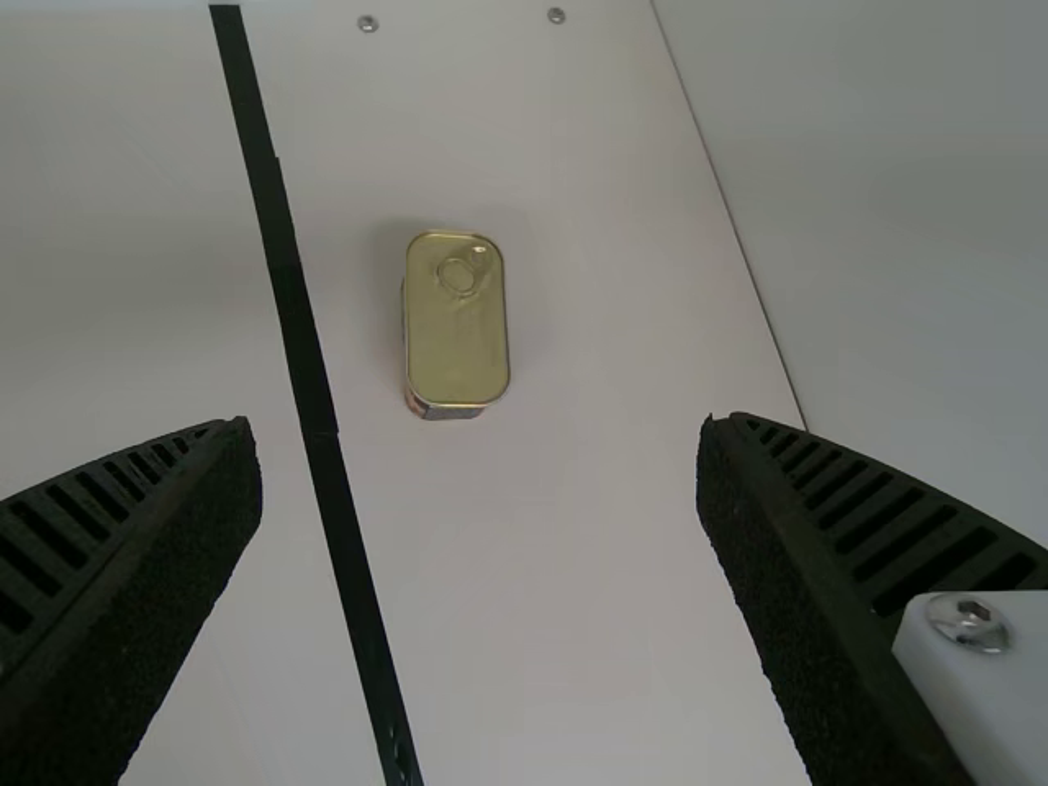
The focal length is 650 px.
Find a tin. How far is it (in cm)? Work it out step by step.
Pixel: (457, 328)
Endpoints: (404, 326), (505, 323)
Size in the image = √((505 - 404)² + (326 - 323)²) = 101 px
Real size ≈ 5.5 cm
Depth = focal length × real size / size in the image = 650 × 5.5 / 101 = 35.4 cm
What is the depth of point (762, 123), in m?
0.428
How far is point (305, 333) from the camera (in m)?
0.374
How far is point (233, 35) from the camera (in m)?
0.411
